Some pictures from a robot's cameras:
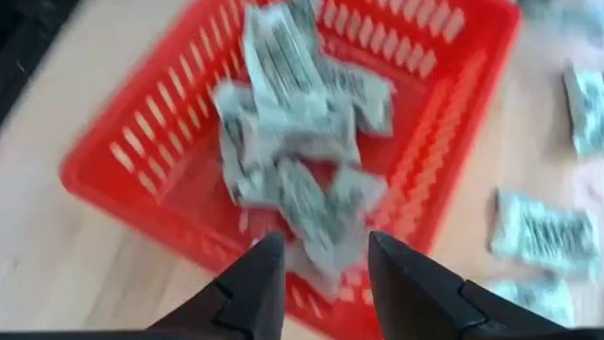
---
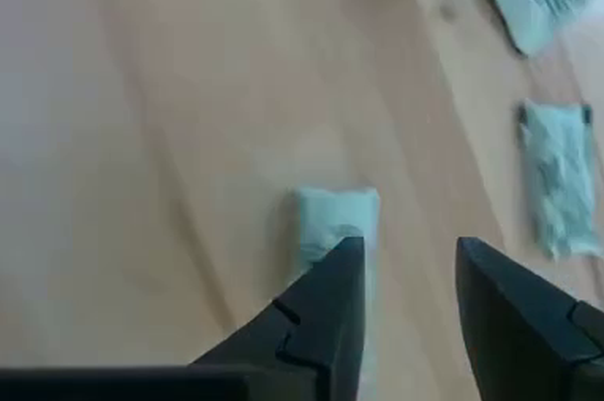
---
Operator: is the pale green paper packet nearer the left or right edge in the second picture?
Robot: Right
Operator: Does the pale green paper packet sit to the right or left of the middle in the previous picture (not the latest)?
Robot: Right
